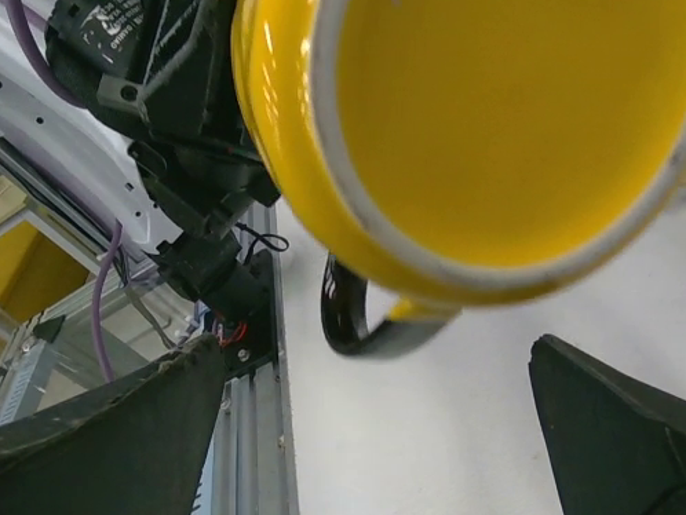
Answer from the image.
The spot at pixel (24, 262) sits 270.3 cm from the camera.
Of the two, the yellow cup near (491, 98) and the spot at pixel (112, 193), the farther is the spot at pixel (112, 193).
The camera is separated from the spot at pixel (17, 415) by 79.1 cm.
